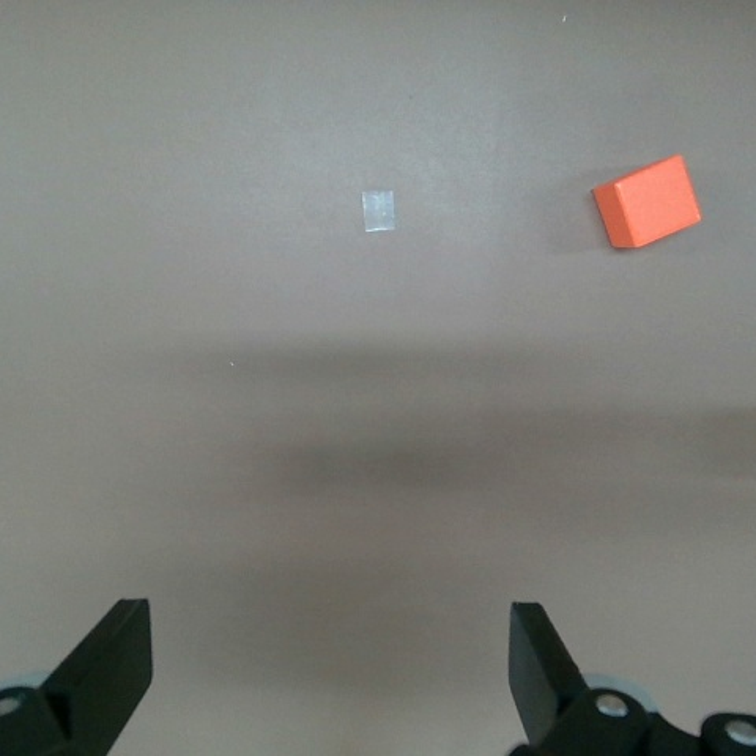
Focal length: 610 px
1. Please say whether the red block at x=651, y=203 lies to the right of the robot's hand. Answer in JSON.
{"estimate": true}
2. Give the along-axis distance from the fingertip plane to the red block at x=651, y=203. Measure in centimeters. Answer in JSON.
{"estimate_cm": 29.2}
